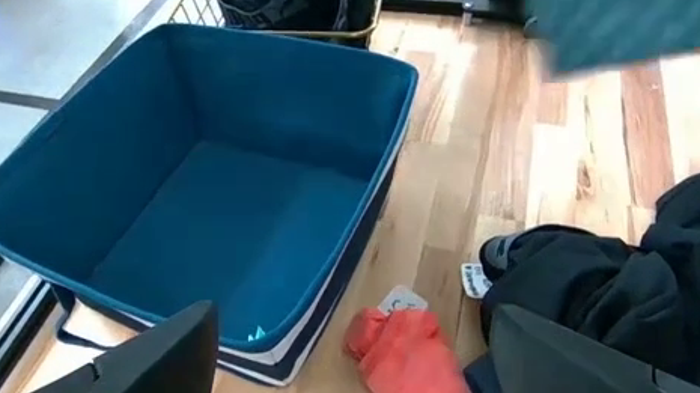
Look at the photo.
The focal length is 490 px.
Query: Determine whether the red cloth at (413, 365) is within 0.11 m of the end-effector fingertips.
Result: Nope.
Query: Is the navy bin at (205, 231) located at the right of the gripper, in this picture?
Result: Nope.
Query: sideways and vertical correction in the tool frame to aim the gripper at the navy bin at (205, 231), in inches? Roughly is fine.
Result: left by 5, down by 4
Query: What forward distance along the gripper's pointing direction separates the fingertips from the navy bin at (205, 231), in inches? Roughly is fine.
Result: 15
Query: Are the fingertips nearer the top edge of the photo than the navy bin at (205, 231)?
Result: Nope.
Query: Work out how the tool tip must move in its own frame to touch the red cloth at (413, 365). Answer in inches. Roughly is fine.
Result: right by 2, down by 6, forward by 8
